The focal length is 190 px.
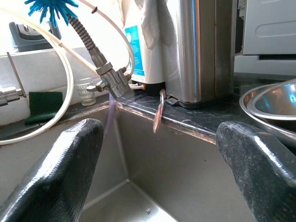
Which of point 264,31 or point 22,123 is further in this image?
point 264,31

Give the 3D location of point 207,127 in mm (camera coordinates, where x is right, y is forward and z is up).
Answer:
(81, 259, -24)

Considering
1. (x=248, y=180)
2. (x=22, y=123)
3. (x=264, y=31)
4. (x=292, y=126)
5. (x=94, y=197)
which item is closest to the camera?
(x=248, y=180)

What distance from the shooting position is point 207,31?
291mm

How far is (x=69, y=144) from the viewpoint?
0.07 meters

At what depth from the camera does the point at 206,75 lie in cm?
31.3

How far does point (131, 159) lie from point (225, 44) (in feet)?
1.04

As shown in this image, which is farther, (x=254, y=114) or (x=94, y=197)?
(x=94, y=197)

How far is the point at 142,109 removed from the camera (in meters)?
0.35

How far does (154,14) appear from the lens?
33.9cm

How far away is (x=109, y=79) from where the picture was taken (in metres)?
0.27

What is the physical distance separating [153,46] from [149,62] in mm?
36

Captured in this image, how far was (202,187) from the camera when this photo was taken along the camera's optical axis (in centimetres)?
28.2

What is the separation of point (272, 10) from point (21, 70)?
61.2cm

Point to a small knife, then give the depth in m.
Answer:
(158, 111), 0.322 m

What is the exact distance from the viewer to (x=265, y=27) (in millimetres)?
505

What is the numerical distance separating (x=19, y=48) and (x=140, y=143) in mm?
323

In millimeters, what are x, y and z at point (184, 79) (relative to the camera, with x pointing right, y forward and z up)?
(60, 318, 54)
